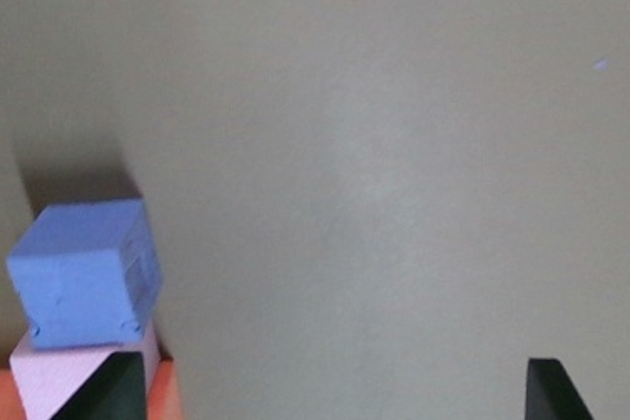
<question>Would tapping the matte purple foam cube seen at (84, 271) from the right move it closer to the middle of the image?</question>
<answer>no</answer>
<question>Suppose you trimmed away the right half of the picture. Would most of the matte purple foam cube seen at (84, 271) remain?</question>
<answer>yes</answer>
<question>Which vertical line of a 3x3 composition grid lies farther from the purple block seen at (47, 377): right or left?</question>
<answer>right</answer>
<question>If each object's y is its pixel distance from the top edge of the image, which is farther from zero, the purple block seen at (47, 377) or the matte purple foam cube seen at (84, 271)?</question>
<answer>the purple block</answer>
